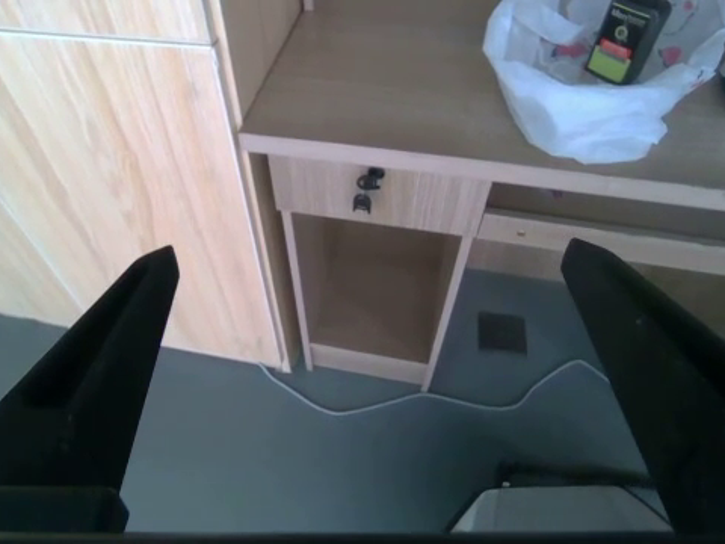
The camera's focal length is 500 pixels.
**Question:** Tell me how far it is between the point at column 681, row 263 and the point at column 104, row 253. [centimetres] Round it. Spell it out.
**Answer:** Ninety-three centimetres.

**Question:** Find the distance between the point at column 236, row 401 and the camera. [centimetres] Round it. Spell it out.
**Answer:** One hundred fifteen centimetres.

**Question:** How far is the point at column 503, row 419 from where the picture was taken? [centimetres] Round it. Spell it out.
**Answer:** One hundred sixteen centimetres.

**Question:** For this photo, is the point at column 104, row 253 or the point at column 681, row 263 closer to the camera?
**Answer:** The point at column 681, row 263.

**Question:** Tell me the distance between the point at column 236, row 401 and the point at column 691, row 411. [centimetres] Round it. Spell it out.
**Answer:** One hundred fifteen centimetres.

